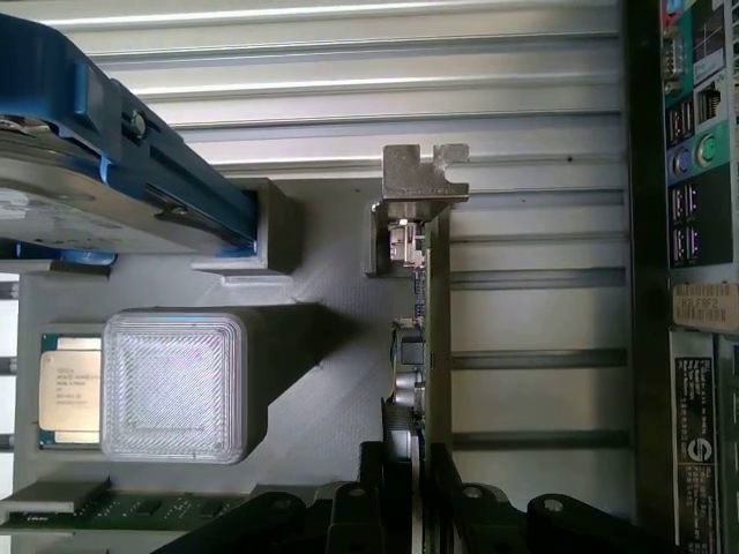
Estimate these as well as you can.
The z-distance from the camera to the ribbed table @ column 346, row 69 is 235 mm.
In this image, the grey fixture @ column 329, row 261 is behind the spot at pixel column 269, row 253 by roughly 37 mm.
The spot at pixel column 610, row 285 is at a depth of 222 mm.
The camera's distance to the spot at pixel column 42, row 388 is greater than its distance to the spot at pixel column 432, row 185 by 84 mm.
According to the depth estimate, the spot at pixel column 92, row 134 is 84 mm from the camera.
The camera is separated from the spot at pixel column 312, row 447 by 220 mm.
